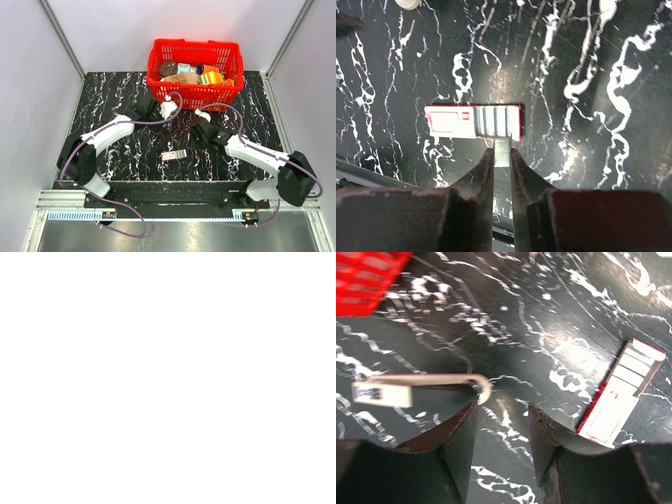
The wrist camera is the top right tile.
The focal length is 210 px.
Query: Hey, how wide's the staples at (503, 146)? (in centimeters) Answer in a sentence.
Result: In reality, the staples at (503, 146) is 1.0 centimeters wide.
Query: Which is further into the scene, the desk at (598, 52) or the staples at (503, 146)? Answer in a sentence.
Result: Checking the desk at (598, 52) against the staples at (503, 146), the farther from the camera turns out to be the desk.
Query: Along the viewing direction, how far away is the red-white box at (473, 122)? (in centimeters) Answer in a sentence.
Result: From where the picture was taken, the red-white box at (473, 122) is about 24.0 centimeters away.
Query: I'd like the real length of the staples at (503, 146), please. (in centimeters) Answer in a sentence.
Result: Along its longest axis, the staples at (503, 146) measures 1.9 centimeters.
